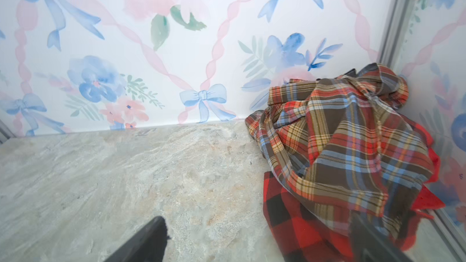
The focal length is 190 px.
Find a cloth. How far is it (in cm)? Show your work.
Position in the image: (345, 153)
Edge pixels: (278, 181), (419, 134)
Size in pixels = sqrt((419 - 278)**2 + (181 - 134)**2) = 149 px
True size ~ 20.6 cm
Distance from the camera = focal length * true size / size in pixels = 190 * 20.6 / 149 = 26.3 cm
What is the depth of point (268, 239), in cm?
33.0
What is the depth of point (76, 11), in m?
0.465
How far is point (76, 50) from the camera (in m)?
0.514
